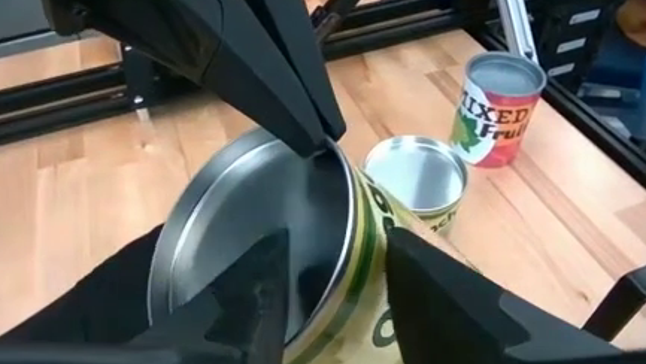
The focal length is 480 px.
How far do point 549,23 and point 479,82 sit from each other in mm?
321

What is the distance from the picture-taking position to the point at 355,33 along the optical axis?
1.907ft

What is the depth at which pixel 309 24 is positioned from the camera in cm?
11.8

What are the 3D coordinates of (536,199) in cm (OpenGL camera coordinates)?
(18.4, -1.4, -43.2)

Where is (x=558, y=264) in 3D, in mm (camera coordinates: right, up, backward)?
(182, -64, -388)

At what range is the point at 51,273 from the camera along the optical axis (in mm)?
380

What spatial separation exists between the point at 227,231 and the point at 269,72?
49mm

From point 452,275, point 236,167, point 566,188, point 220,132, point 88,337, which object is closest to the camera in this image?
point 452,275

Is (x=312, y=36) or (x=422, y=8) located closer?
(x=312, y=36)

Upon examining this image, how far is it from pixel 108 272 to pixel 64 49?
1.316 feet

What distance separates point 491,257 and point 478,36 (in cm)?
32.4

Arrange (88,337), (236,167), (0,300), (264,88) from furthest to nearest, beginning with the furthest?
(0,300) → (88,337) → (236,167) → (264,88)

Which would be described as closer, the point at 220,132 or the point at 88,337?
the point at 88,337

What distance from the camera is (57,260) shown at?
0.389m

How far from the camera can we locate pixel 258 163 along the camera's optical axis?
0.140m

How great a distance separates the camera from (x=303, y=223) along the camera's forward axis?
0.407 feet

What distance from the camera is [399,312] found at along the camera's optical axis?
0.097m

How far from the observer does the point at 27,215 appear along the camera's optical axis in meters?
0.418

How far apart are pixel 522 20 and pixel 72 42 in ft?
1.806

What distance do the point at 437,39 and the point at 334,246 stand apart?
0.539 m

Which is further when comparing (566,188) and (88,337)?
(566,188)

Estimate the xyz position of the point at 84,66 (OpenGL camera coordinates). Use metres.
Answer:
(-0.288, 0.139, -0.558)

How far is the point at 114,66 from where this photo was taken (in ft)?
1.764
